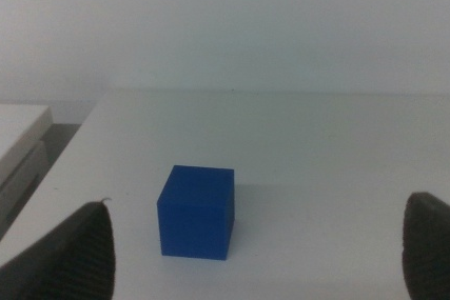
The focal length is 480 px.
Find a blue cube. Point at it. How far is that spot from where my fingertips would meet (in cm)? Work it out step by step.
Where the fingertips would meet: pixel (262, 227), depth ≈ 11.9 cm
Blue cube: pixel (195, 211), depth ≈ 34.3 cm
Ahead = object depth − fingertip depth = 34.3 − 11.9 = 22.4 cm
Right of the fingertips ≈ -4.1 cm
Down from the fingertips ≈ 4.2 cm
Straight-line distance = √(ahead² + right² + down²) = √(22.4² + (-4.1)² + 4.2²) = 23.2 cm
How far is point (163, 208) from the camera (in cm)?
34.5
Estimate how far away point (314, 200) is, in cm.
43.3
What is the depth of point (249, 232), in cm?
39.5
